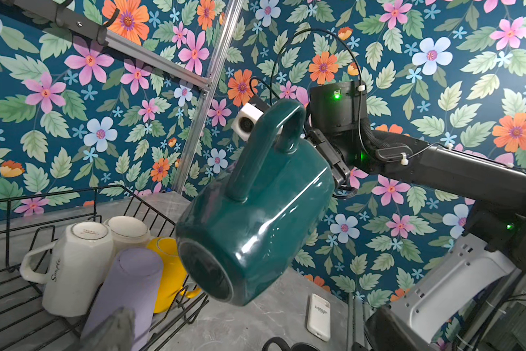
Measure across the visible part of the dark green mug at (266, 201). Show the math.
Physical size ≈ 12.0 cm
Endpoints: (199, 285), (312, 145)
Size in pixels = √((312 - 199)² + (285 - 145)²) = 180 px
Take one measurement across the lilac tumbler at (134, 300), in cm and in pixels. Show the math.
Physical size ≈ 6.8 cm
Endpoints: (101, 288), (153, 307)
Size in pixels = √((153 - 101)² + (307 - 288)²) = 55 px
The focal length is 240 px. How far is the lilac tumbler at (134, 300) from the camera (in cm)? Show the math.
Depth = focal length × physical size / size in pixels = 240 × 6.8 / 55 = 29.7 cm
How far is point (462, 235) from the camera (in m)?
0.394
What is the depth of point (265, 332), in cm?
50.6
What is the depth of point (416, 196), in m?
0.681
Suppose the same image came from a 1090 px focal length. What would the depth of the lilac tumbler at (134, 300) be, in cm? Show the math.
Depth = focal length × physical size / size in pixels = 1090 × 6.8 / 55 = 134.8 cm
